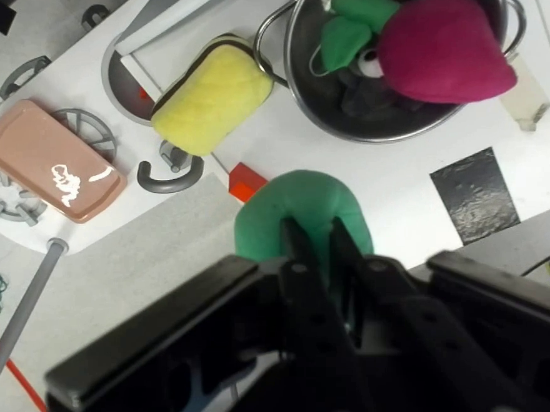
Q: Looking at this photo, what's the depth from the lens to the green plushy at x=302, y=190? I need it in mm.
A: About 174 millimeters
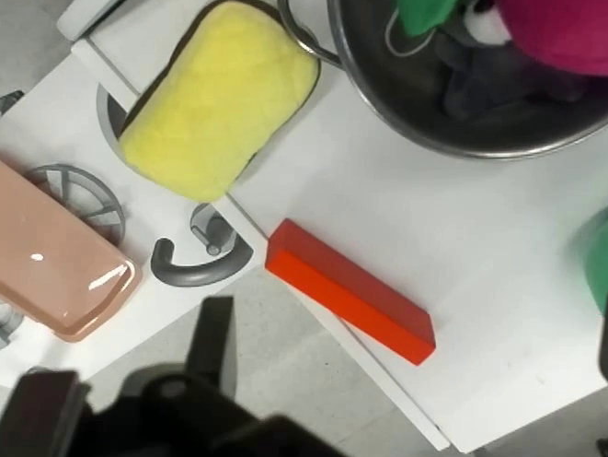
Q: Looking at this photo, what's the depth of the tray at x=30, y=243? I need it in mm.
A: About 749 millimeters
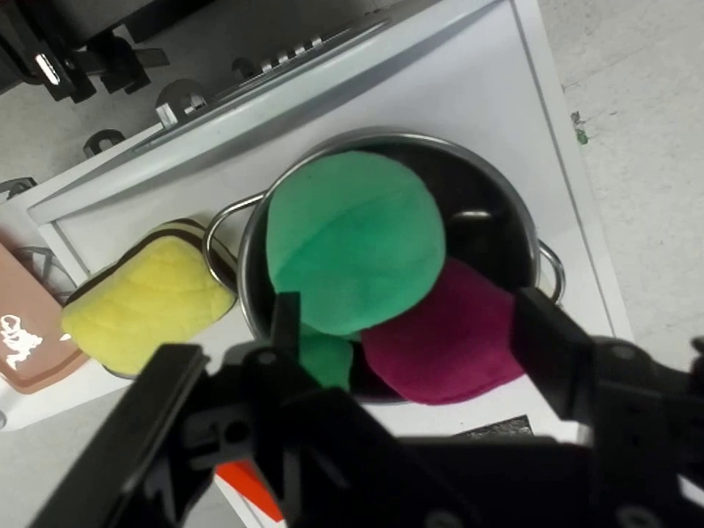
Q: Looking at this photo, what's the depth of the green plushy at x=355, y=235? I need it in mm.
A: About 161 millimeters
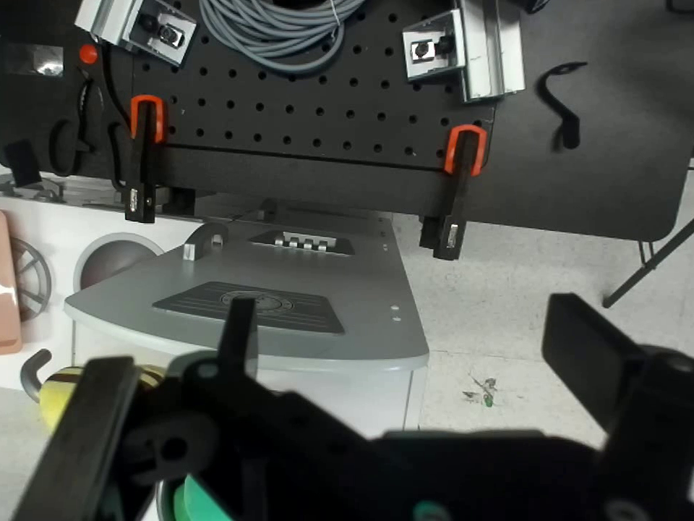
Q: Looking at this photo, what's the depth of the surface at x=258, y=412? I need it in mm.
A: About 92 millimeters
